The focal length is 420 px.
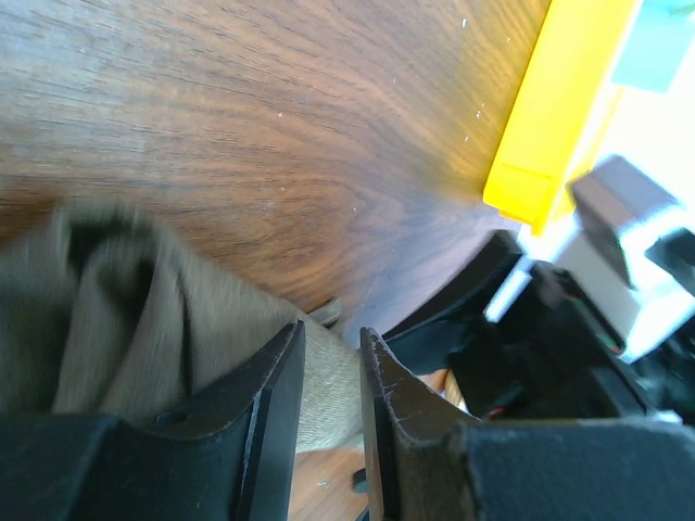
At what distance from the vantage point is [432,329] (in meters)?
0.230

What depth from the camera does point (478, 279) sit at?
21.8 centimetres

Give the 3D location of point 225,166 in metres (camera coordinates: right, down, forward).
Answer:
(-0.037, -0.028, 0.122)

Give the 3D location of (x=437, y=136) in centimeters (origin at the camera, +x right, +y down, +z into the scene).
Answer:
(4.8, -7.4, 24.4)

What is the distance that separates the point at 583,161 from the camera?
23.19 inches

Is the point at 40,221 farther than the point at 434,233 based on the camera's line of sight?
No

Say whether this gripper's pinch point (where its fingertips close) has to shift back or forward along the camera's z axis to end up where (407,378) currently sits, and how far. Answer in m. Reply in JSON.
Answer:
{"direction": "back", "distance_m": 0.053}

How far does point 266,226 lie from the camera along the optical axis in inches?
5.85

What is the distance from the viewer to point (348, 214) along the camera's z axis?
193 millimetres

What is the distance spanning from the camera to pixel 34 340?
0.087 m

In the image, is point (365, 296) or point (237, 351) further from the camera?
point (365, 296)

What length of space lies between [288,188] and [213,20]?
0.060m

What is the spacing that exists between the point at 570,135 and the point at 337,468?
32.0 centimetres

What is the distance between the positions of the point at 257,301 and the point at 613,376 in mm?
133

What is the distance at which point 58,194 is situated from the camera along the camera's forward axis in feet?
0.288

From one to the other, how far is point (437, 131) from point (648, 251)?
13.0cm

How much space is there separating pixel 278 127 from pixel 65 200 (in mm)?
66

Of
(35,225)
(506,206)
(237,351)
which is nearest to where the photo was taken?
(35,225)

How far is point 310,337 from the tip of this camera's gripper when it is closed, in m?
0.021

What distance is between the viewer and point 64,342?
0.092m

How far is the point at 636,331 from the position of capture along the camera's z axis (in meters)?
0.178

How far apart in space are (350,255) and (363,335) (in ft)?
0.279

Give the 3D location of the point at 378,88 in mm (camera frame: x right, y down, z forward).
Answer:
(10, -72, 174)

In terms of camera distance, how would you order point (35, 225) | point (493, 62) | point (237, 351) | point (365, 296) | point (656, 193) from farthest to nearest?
point (493, 62) → point (365, 296) → point (656, 193) → point (237, 351) → point (35, 225)

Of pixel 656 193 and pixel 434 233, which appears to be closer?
pixel 656 193

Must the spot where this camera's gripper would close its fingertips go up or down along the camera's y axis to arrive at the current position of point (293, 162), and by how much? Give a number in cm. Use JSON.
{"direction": "up", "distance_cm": 6.0}

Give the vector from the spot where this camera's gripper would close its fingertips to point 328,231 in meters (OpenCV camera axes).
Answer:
(-0.003, -0.038, 0.037)
